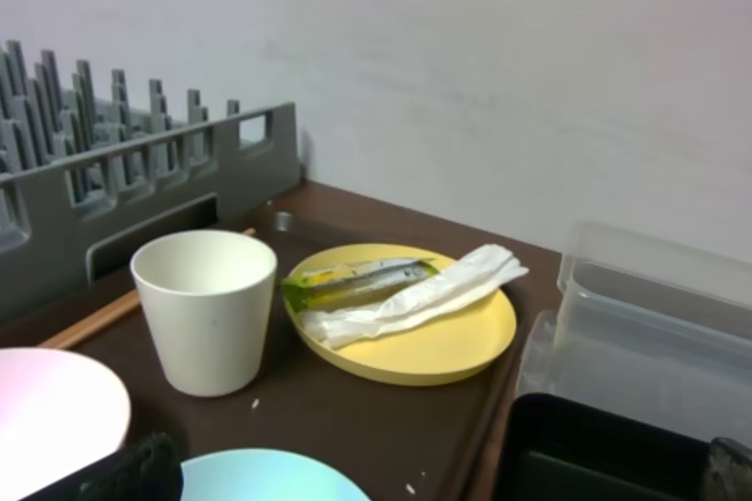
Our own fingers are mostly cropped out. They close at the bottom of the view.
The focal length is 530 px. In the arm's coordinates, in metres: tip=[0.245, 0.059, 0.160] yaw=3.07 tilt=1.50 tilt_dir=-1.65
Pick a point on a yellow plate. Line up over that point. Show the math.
Yellow plate: at (441, 348)
Spot straight below the gripper: below the picture
Offset right in the picture ≈ 0.024 m
Offset up in the picture ≈ 0.268 m
Picture right, in the arm's axes = (cos(yaw), sin(yaw)) = (cos(3.07), sin(3.07)) = (-0.997, 0.072)
Picture up, in the arm's axes = (-sin(yaw), cos(yaw)) = (-0.072, -0.997)
Move = offset right · picture right + offset up · picture up = 0.024 · (-0.997, 0.072) + 0.268 · (-0.072, -0.997) = (-0.043, -0.265) m
New position = tip + move = (0.245, 0.059) + (-0.043, -0.265) = (0.202, -0.206) m
Length of the move = √((-0.043)² + (-0.265)²) = 0.268 m
Lined up to begin with (within 0.02 m)? 0.268 ≥ 0.02, so no
